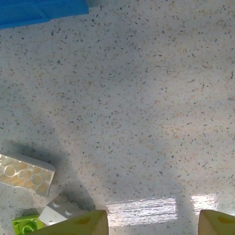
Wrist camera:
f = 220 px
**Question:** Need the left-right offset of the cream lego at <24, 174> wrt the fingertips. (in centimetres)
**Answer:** left: 13.9 centimetres

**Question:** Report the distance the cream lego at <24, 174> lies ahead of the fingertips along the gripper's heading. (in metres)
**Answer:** roughly 0.131 metres

